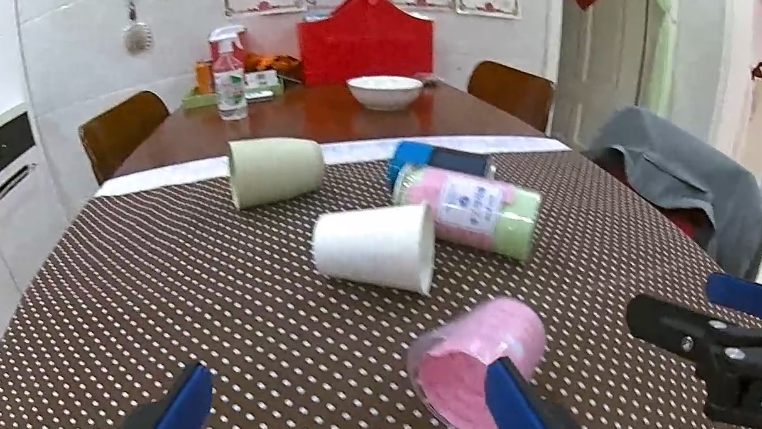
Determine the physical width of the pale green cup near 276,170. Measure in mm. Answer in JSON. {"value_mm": 73}
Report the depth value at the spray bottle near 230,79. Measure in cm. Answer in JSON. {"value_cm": 76.2}
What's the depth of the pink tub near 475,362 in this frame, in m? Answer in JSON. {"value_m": 0.192}
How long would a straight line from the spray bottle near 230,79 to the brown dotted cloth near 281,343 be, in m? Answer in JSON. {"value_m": 0.697}
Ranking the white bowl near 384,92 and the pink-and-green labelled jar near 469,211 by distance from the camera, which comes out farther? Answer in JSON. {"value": "white bowl"}
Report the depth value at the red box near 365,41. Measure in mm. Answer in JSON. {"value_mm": 1035}
